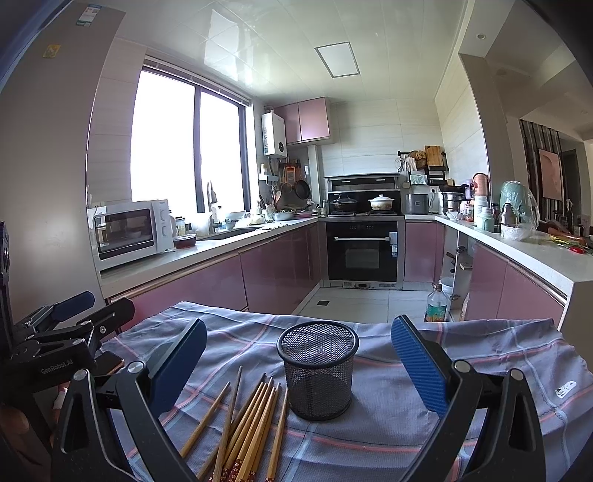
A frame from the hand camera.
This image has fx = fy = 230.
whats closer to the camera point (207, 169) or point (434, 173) point (207, 169)
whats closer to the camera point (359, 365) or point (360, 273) point (359, 365)
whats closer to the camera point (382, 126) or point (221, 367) point (221, 367)
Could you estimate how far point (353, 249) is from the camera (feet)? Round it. 8 ft
